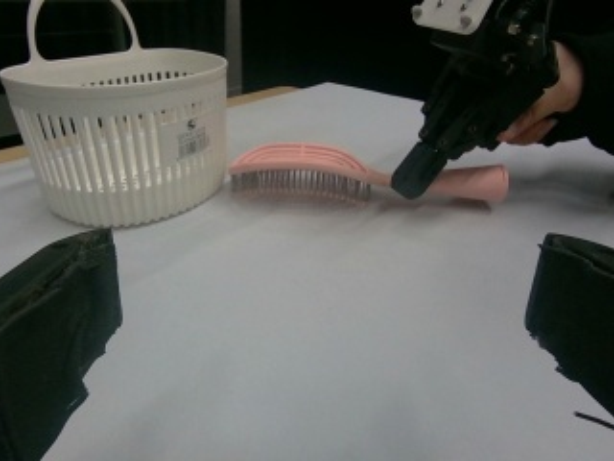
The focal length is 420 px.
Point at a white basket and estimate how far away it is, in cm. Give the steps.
Location: (119, 135)
Endpoints: (12, 114), (225, 114)
Apparent span = 225 - 12 = 213 px
Real span ≈ 14.2 cm
Distance from the camera = focal length × real span / apparent span = 420 × 14.2 / 213 = 28.0 cm
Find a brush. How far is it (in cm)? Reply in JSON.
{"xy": [329, 173], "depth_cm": 34.1}
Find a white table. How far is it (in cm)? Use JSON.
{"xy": [309, 337], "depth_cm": 21.7}
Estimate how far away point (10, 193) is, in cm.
34.5
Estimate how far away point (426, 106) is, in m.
0.326
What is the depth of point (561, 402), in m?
0.187
